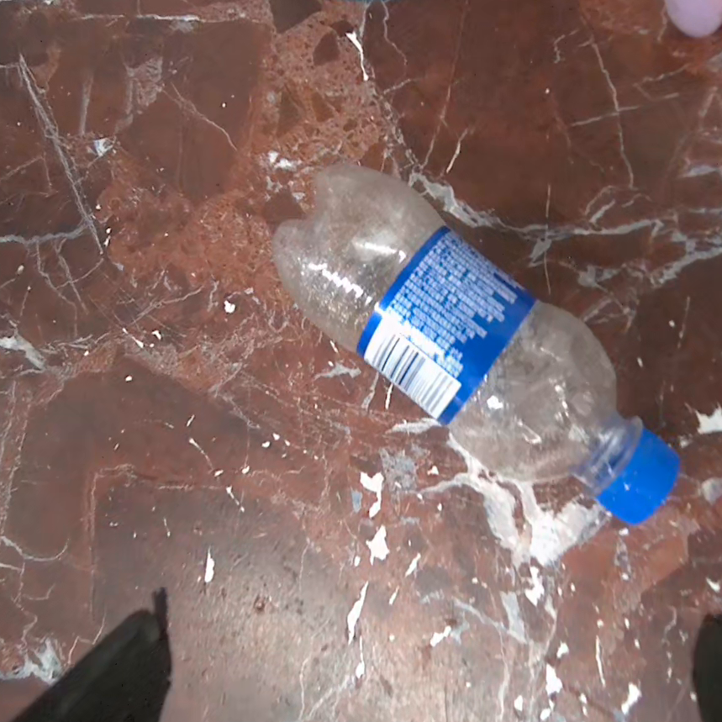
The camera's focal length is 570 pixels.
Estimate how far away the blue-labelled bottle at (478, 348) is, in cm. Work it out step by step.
Actual size ≈ 14.7 cm
Opposite edges: (312, 213), (664, 501)
Size in pixels = √((664 - 312)² + (501 - 213)²) = 455 px
Distance = focal length × actual size / size in pixels = 570 × 14.7 / 455 = 18.4 cm
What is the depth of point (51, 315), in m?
0.307
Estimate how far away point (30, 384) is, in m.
0.304
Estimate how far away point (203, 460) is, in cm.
26.9
